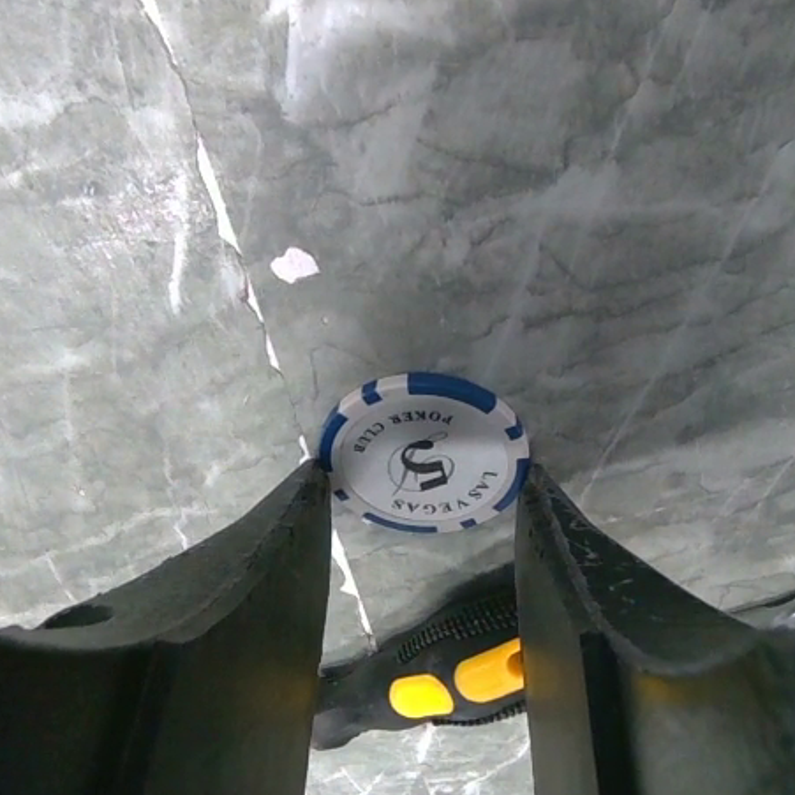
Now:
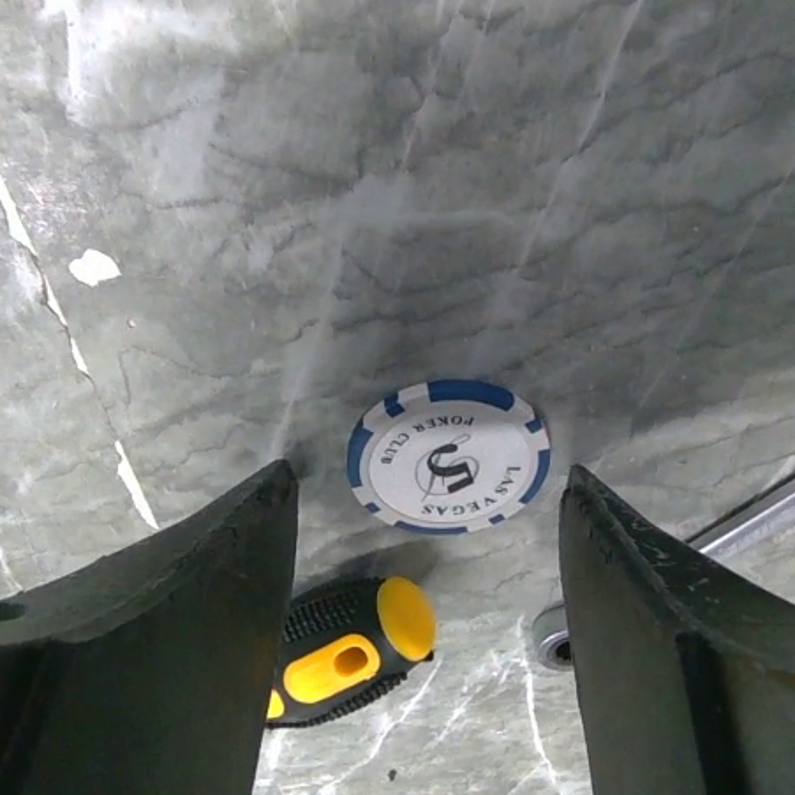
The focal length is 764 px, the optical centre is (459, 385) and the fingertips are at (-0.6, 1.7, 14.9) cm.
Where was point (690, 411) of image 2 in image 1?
out of view
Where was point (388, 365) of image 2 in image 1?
[576, 362]
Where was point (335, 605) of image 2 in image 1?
[505, 605]
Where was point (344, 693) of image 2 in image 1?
[515, 694]
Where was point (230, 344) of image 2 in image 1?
[418, 341]
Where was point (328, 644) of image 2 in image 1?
[501, 644]
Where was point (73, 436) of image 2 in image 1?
[260, 430]
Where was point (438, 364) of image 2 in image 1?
[627, 361]
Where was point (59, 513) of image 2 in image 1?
[241, 505]
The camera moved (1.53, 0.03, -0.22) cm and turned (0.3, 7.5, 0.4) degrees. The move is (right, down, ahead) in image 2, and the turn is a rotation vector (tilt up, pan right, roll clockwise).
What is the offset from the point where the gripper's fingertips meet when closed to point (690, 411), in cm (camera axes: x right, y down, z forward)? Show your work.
Same point in image 1: out of view, so can't triangulate
Depth ≈ 15.0 cm
Right of the camera = (x - centre x) × depth / focal length = (690 - 459) × 15.0 / 764 = 4.5 cm
Down from the camera = (y - centre y) × depth / focal length = (411 - 385) × 15.0 / 764 = 0.5 cm
Offset = (right, down, depth) - fingertips = (4.5, 0.5, 15.0) - (-0.6, 1.7, 14.9) = (5.1, -1.2, 0.1) cm
Between the fingers? no
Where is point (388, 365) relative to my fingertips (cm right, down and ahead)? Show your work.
Same point in image 1: (576, 362)
Lens distortion: small
Without the rotation = (576, 362) rotated by (-0.3, -7.5, -0.4) degrees = (475, 366)
Disparity in x = 475 - 388 = 87 px
Pixels from centre = 475 - 459 = 16 px
Depth = (focal length × move right - pixels from centre × move ahead) / disparity = (764 × 1.53 - 16 × (-0.22)) / 87 = (1168.92 - (-3.52)) / 87 = 1172.44 / 87 = 13.5 cm
Right of the camera = (x - centre x) × depth / focal length = (388 - 459) × 13.5 / 764 = -1.3 cm
Down from the camera = (y - centre y) × depth / focal length = (365 - 385) × 13.5 / 764 = -0.4 cm
Offset = (right, down, depth) - fingertips = (-1.3, -0.4, 13.5) - (-0.6, 1.7, 14.9) = (-0.7, -2.1, -1.4) cm
Between the fingers? no
